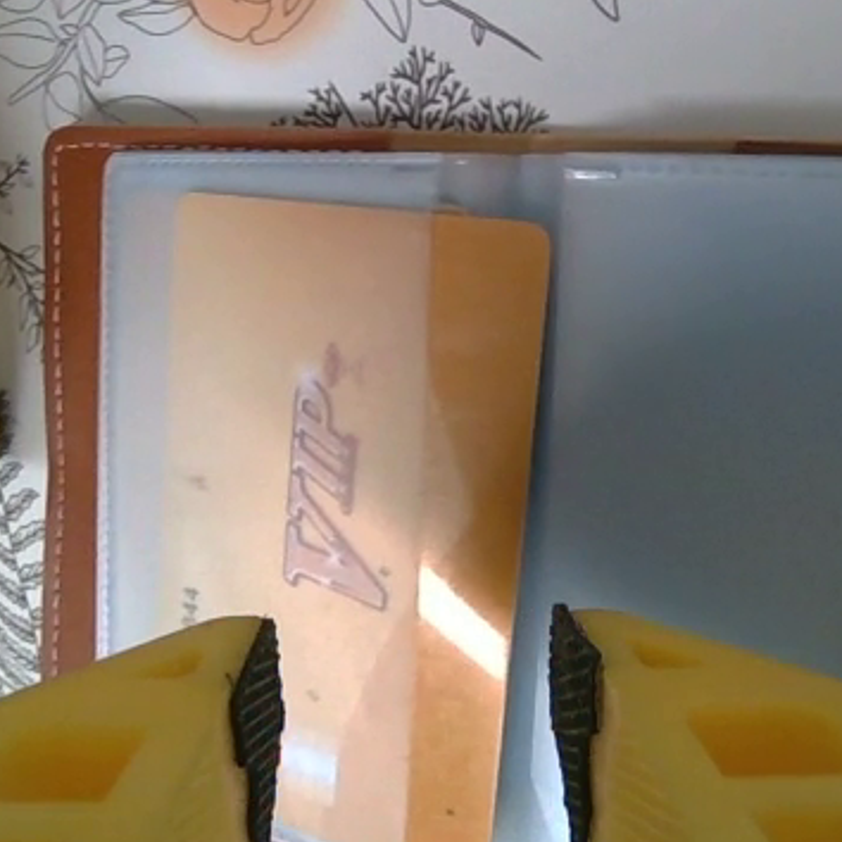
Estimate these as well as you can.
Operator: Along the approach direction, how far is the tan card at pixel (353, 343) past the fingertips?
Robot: 35 millimeters
